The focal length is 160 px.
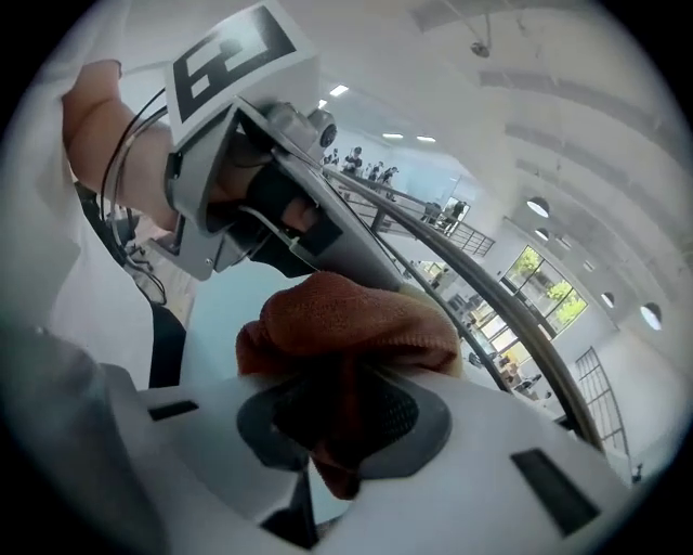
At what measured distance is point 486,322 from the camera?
5904 millimetres

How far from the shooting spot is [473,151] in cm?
244.4

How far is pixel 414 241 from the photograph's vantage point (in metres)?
3.691

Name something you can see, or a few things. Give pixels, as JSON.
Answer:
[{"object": "bunched rust-brown terry cloth", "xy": [347, 320]}]

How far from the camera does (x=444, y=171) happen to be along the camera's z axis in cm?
435.7

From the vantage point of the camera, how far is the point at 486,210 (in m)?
4.235

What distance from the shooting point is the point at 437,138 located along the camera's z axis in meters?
2.177

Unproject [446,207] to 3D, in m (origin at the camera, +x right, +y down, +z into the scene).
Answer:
(3.257, -2.290, 4.652)

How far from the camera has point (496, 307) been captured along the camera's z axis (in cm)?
46.5

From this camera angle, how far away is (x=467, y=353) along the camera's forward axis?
15.346 ft

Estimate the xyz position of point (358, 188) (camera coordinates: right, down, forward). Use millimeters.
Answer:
(97, -750, 1272)
